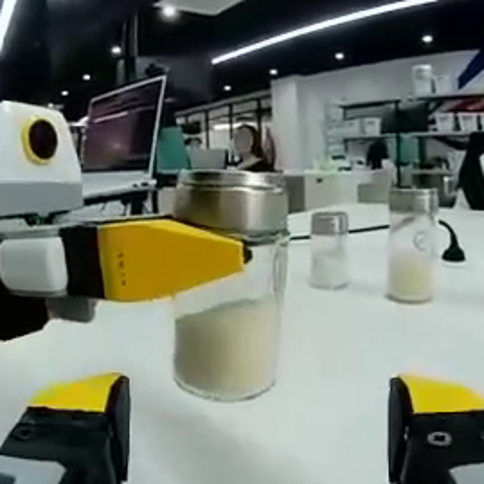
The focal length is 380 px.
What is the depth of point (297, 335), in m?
0.330
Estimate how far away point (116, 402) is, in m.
0.088
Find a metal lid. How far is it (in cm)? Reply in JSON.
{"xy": [236, 202], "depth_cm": 12.8}
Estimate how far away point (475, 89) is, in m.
4.401
